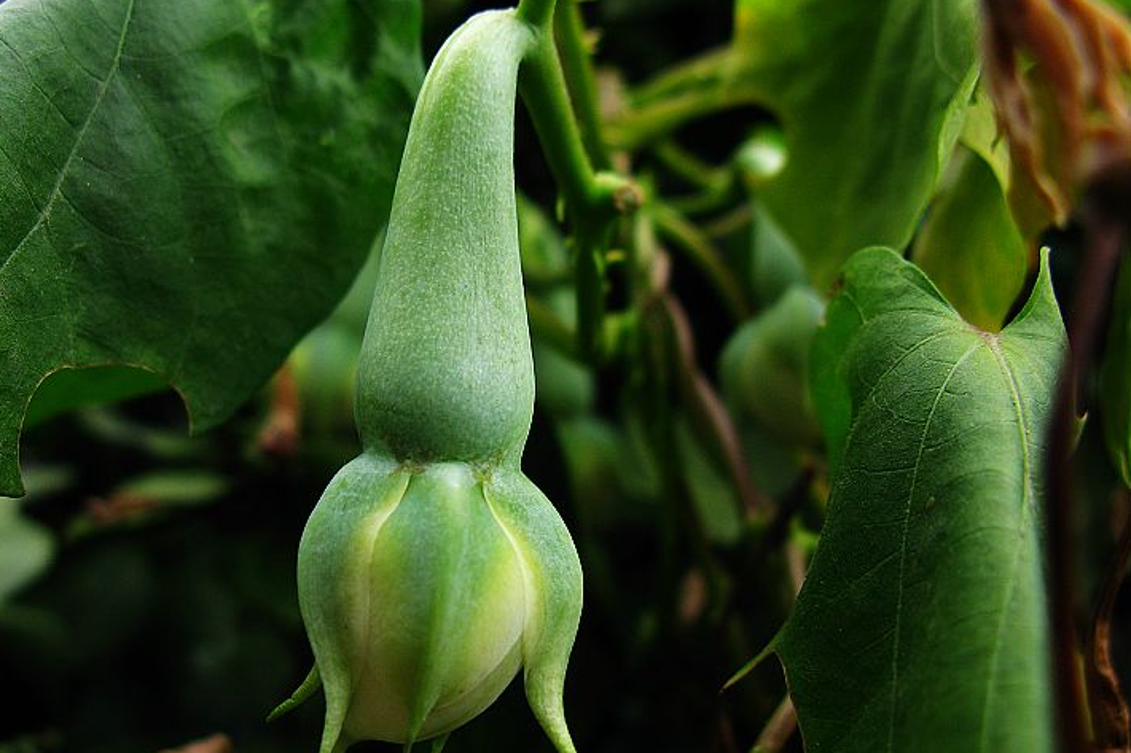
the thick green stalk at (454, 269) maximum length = 2.4 centimetres
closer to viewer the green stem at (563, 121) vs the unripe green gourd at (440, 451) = The unripe green gourd
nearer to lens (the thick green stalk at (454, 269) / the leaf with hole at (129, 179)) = The thick green stalk
